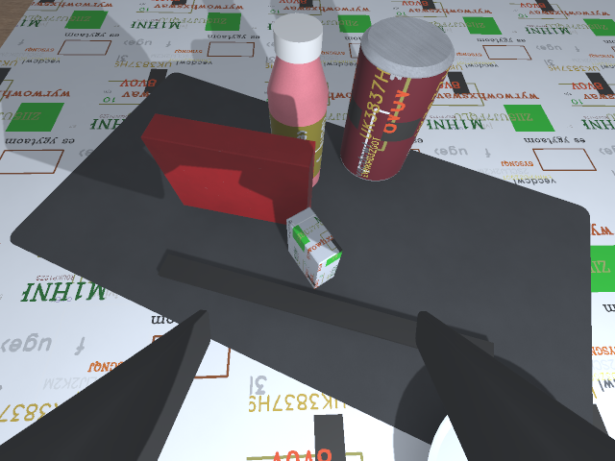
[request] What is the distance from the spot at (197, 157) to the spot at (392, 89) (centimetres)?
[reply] 14 centimeters.
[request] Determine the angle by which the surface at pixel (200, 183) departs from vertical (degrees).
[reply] 0°.
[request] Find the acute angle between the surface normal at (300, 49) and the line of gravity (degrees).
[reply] 90°.
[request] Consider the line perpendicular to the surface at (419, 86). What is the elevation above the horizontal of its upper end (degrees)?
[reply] 0°.
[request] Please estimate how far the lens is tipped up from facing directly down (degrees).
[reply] 27°.
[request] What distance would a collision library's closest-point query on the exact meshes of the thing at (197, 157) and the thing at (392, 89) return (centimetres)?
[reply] 6 centimeters.
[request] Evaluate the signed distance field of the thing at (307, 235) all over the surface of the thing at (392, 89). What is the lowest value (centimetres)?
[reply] 8 centimeters.
